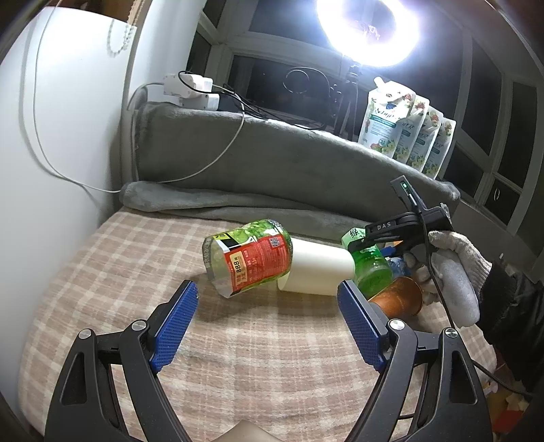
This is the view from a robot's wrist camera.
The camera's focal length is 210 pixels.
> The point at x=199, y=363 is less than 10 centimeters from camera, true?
no
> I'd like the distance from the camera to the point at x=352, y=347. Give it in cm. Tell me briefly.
The point at x=352, y=347 sits 21.7 centimeters from the camera.
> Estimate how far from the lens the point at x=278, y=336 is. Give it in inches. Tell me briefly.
The distance from the camera to the point at x=278, y=336 is 8.7 inches.
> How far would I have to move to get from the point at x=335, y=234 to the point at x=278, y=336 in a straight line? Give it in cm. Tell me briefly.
The straight-line distance between the point at x=335, y=234 and the point at x=278, y=336 is 25.3 centimeters.
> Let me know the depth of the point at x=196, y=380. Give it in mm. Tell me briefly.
The camera is separated from the point at x=196, y=380 by 151 millimeters.
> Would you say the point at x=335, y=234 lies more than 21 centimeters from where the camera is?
yes
